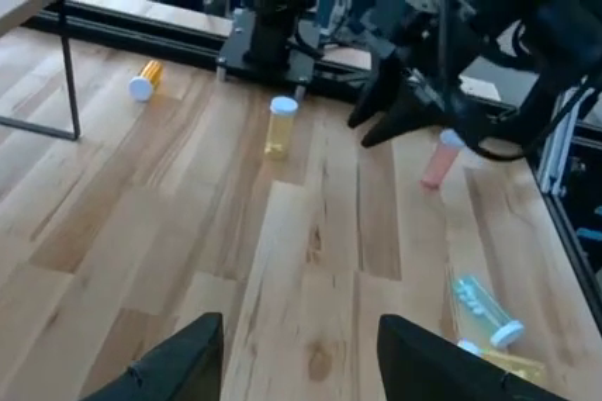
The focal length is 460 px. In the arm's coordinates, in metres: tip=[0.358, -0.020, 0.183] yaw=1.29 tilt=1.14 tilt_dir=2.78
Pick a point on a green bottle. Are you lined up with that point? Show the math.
Green bottle: pixel (483, 310)
Going straight down, the gripper lands: below the picture
Gap right in the picture ≈ 0.205 m
Gap up in the picture ≈ 0.175 m
Picture right, in the arm's axes = (cos(yaw), sin(yaw)) = (cos(1.29), sin(1.29)) = (0.277, 0.961)
Picture up, in the arm's axes = (-sin(yaw), cos(yaw)) = (-0.961, 0.277)
Move = gap right × picture right + gap up × picture up = 0.205 × (0.277, 0.961) + 0.175 × (-0.961, 0.277) = (-0.111, 0.245) m
Goal = tip + move = (0.358, -0.020) + (-0.111, 0.245) = (0.247, 0.225) m
Distance to move = √((-0.111)² + 0.245²) = 0.269 m
Lined up (within 0.02 m)? 0.269 ≥ 0.02, so no
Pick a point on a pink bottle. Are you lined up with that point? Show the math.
Pink bottle: pixel (440, 158)
Going straight down, the gripper lands: below the picture
Gap right in the picture ≈ 0.203 m
Gap up in the picture ≈ 0.355 m
Picture right, in the arm's axes = (cos(yaw), sin(yaw)) = (cos(1.29), sin(1.29)) = (0.277, 0.961)
Picture up, in the arm's axes = (-sin(yaw), cos(yaw)) = (-0.961, 0.277)
Move = gap right × picture right + gap up × picture up = 0.203 × (0.277, 0.961) + 0.355 × (-0.961, 0.277) = (-0.285, 0.293) m
Goal = tip + move = (0.358, -0.020) + (-0.285, 0.293) = (0.073, 0.273) m
Distance to move = √((-0.285)² + 0.293²) = 0.409 m
Lined up (within 0.02 m)? 0.409 ≥ 0.02, so no
